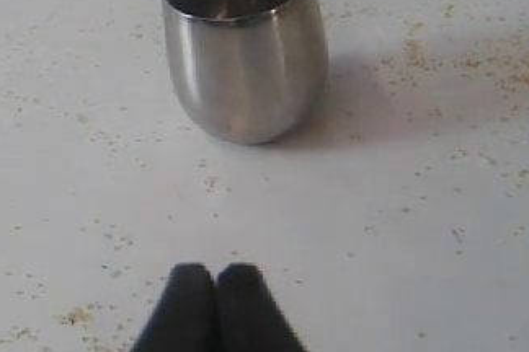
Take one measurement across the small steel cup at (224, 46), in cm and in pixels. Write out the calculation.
True size ≈ 6.9 cm
Edge pixels: (169, 55), (324, 32)
Size in the image = √((324 − 169)² + (55 − 32)²) = 157 px
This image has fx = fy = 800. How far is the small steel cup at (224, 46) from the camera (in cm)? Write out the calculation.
Distance from the camera = focal length × true size ÷ size in the image = 800 × 6.9 ÷ 157 = 35.2 cm
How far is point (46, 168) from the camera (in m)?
0.384
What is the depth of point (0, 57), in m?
0.473
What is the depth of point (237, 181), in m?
0.357
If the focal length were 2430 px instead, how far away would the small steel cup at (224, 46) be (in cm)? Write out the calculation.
Distance from the camera = focal length × true size ÷ size in the image = 2430 × 6.9 ÷ 157 = 106.8 cm
